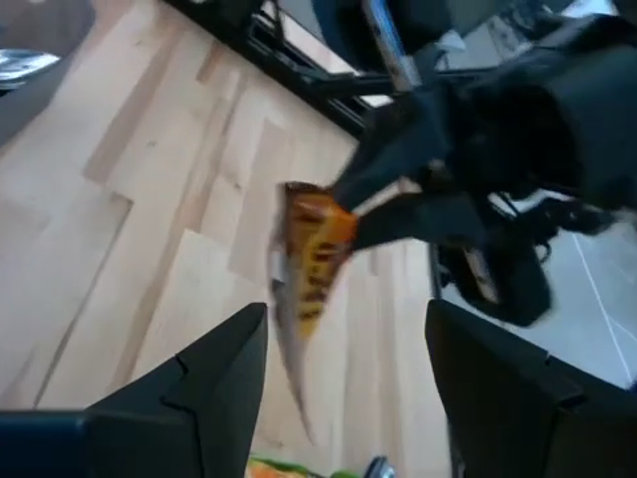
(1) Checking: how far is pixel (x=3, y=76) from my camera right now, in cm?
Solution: ~28.4 cm
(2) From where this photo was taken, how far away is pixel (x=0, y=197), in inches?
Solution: ~10.7 in
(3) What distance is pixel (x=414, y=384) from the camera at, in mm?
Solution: ~444 mm
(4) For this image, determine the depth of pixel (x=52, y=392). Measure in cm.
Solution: ~24.0 cm
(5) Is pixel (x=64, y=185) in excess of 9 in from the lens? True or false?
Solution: True
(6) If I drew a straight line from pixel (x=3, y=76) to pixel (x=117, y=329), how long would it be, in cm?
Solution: ~18.8 cm
